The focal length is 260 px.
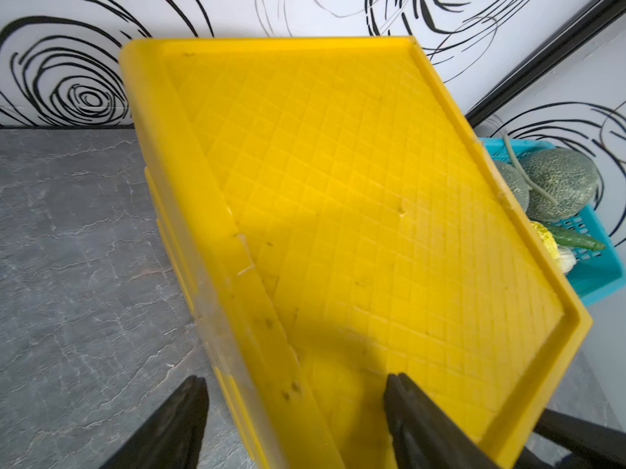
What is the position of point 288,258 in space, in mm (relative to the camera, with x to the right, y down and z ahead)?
(-9, 8, 95)

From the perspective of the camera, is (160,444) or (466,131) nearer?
(160,444)

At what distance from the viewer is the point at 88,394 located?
0.216 metres

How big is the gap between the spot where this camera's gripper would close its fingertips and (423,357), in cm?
5.2

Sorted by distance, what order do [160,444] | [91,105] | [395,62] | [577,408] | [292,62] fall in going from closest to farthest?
[160,444], [292,62], [395,62], [91,105], [577,408]

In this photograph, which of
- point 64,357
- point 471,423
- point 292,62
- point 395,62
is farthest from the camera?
point 64,357

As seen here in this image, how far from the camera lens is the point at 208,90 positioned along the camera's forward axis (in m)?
0.103

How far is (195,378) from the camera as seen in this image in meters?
0.086

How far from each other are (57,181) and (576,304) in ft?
1.442

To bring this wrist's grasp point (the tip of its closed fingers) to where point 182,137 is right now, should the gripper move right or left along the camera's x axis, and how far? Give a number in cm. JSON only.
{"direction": "left", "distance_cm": 3.8}

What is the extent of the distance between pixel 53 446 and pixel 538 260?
37.8 centimetres

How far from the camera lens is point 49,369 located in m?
0.210

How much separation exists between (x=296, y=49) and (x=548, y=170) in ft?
1.666

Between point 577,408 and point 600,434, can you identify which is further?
point 577,408

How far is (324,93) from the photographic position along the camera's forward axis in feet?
0.437

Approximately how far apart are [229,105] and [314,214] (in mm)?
55

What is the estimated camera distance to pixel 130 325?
24.5cm

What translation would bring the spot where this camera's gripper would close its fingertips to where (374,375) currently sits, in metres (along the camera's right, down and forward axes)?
(0.028, -0.004, 0.000)

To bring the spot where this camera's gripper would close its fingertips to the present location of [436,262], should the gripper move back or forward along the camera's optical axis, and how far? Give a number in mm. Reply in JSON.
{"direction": "forward", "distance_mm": 34}

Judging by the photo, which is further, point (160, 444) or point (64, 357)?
point (64, 357)

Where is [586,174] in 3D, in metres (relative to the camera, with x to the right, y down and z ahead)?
(0.431, -0.089, 0.448)

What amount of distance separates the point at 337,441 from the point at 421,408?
0.091 feet

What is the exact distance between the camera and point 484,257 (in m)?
0.146

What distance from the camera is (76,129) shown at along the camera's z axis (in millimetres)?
301

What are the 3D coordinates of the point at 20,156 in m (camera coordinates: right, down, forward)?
(-0.303, -0.076, 0.248)

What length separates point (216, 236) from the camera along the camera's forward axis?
8.1cm
